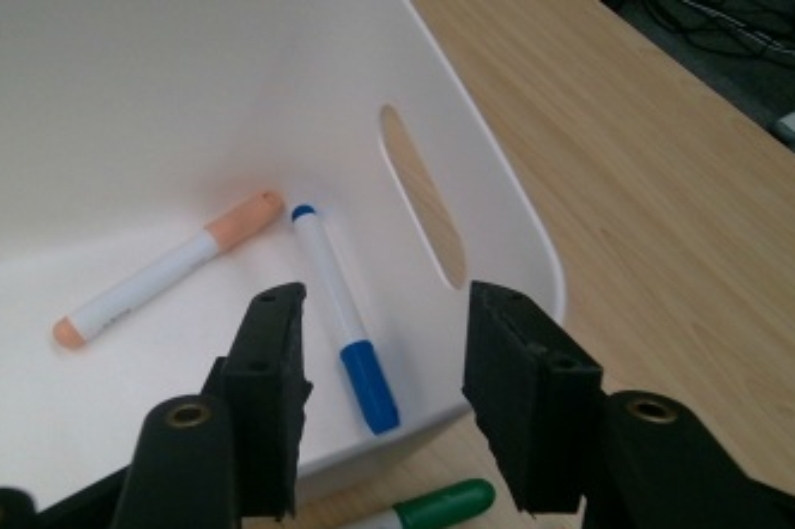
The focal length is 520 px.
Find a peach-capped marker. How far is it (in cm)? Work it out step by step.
Location: (245, 221)
Edge pixels: (59, 340), (280, 197)
Span in the image = sqrt((280 - 59)^2 + (340 - 197)^2) = 263 px
True span: about 13.2 cm
Distance from the camera = focal length * true span / span in the image = 520 * 13.2 / 263 = 26.1 cm
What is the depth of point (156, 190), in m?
0.27
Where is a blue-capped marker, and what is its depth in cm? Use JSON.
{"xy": [357, 355], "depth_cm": 24.9}
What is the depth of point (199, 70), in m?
0.22
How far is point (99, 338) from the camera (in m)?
0.26
